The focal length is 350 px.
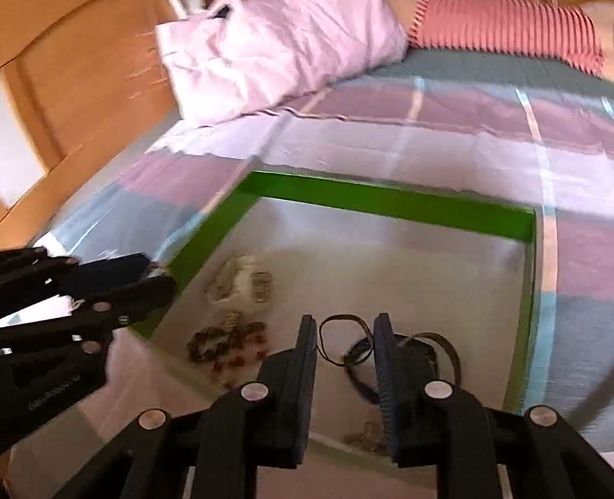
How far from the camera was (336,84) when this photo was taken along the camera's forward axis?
0.680 m

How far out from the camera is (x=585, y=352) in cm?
20.2

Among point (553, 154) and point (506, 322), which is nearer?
point (506, 322)

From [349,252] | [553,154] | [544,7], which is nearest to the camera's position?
[349,252]

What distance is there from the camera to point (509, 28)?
0.650m

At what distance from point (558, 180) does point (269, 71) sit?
1.790ft

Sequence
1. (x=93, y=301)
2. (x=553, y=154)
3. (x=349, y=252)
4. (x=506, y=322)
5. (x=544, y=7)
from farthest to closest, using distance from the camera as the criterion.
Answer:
(x=544, y=7), (x=553, y=154), (x=349, y=252), (x=506, y=322), (x=93, y=301)

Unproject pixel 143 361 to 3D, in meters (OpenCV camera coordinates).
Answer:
(-0.164, 0.110, 0.304)

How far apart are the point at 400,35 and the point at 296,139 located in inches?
16.46

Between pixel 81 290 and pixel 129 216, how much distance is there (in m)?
0.384

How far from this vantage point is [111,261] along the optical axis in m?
0.175

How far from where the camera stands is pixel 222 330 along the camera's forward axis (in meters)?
0.302

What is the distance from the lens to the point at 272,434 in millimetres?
70

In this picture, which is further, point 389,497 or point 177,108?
point 177,108

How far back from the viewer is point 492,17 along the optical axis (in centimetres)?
66.1

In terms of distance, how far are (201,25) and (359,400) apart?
0.769 meters

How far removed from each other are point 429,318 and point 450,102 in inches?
17.19

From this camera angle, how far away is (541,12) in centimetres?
59.7

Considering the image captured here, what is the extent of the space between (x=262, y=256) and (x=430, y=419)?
306 mm

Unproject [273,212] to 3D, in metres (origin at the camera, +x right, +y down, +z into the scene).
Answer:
(-0.037, -0.040, 0.381)

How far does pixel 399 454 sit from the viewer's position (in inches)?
2.57

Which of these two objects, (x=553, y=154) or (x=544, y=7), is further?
(x=544, y=7)

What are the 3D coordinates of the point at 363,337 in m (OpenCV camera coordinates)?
(0.044, 0.070, 0.268)
